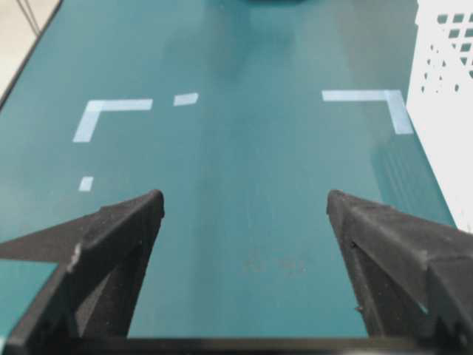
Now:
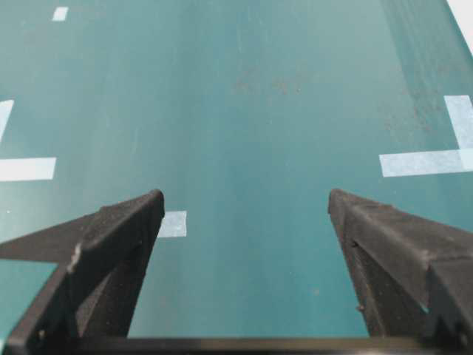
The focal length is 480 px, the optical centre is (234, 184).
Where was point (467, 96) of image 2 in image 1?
hidden
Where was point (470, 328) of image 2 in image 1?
on the gripper
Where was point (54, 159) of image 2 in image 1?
hidden
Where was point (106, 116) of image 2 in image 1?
hidden
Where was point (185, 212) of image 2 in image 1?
out of view
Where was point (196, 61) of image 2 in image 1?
[209, 238]
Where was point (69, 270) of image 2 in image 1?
on the gripper
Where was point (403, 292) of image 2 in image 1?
on the gripper
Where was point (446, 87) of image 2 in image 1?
hidden
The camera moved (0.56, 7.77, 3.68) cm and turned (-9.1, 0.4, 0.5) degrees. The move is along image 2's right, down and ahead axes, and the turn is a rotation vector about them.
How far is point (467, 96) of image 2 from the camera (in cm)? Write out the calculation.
In image 1: hidden, so can't triangulate
Depth by eye ≈ 34.7 cm
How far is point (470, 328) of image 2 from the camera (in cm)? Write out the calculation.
In image 1: it moves with the camera, so can't triangulate
Depth by eye ≈ 7.8 cm
